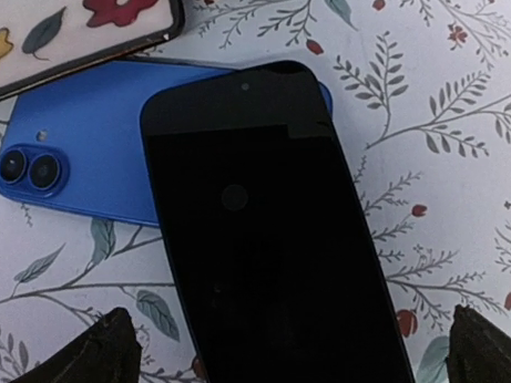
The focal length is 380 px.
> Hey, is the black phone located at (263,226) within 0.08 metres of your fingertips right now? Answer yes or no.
Yes.
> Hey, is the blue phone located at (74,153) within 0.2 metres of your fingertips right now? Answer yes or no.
Yes.
